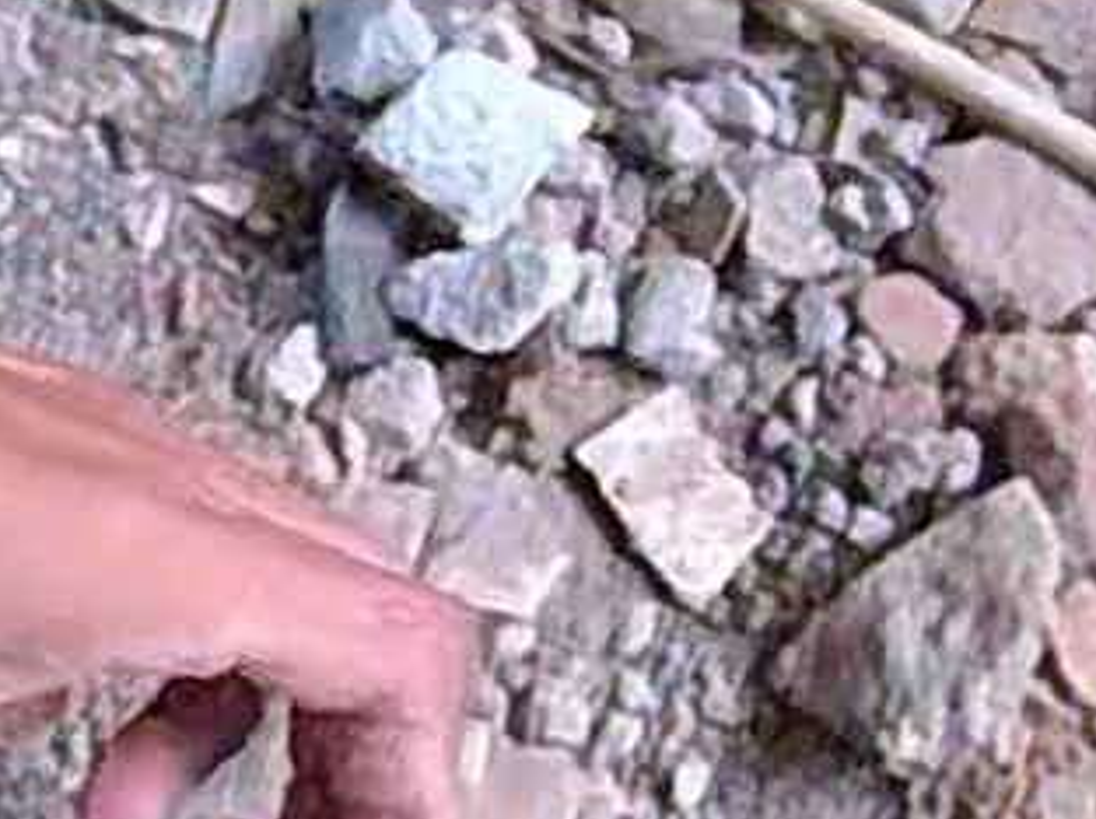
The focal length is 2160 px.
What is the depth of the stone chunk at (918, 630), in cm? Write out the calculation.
Edges: (789, 706), (1056, 524)
Physical size ≈ 6.2 cm
Size in pixels = √((1056 - 789)² + (706 - 524)²) = 323 px
Distance = focal length · physical size / size in pixels = 2160 · 6.2 / 323 = 41.5 cm
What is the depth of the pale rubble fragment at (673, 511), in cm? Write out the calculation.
Edges: (612, 418), (729, 584)
Physical size ≈ 4.1 cm
Size in pixels = √((729 - 612)² + (584 - 418)²) = 203 px
Distance = focal length · physical size / size in pixels = 2160 · 4.1 / 203 = 43.6 cm
